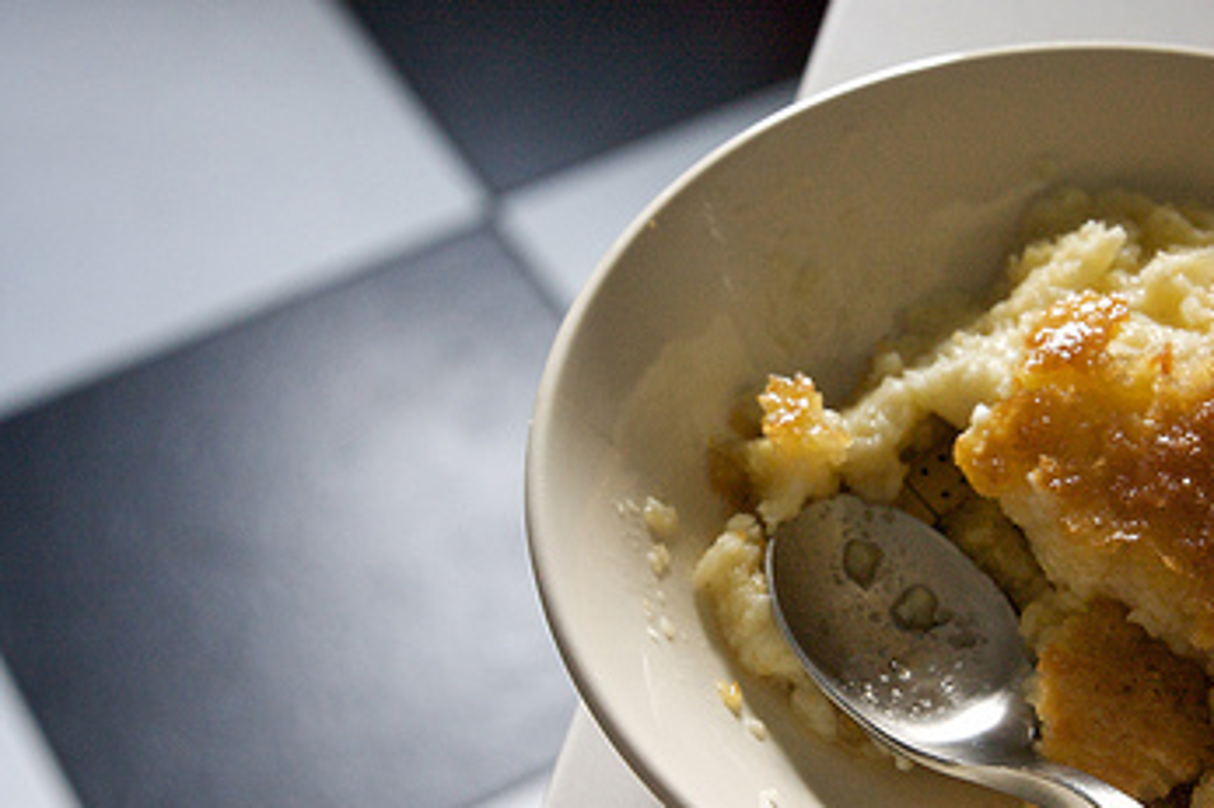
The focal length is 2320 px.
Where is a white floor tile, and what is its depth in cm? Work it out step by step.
Location: (617, 194)
Edges: (523, 253), (792, 85)
Apparent size = sqrt((792 - 523)**2 + (253 - 85)**2) = 317 px
Physical size ~ 18.0 cm
Distance = focal length * physical size / apparent size = 2320 * 18.0 / 317 = 131.7 cm
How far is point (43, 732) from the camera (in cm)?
109.8
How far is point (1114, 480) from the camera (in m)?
0.681
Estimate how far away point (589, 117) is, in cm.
135.9
